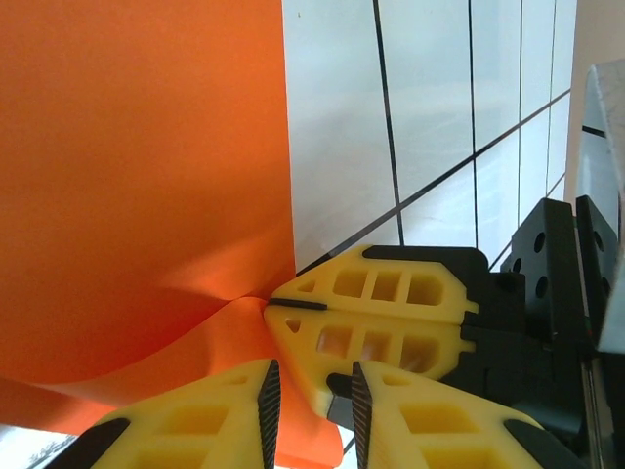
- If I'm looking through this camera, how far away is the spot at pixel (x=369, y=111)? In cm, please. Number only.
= 16.8
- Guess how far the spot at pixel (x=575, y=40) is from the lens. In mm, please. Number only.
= 438
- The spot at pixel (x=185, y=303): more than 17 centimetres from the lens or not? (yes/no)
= no
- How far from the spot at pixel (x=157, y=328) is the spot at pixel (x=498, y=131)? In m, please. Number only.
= 0.276
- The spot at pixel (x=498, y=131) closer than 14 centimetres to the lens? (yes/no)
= no
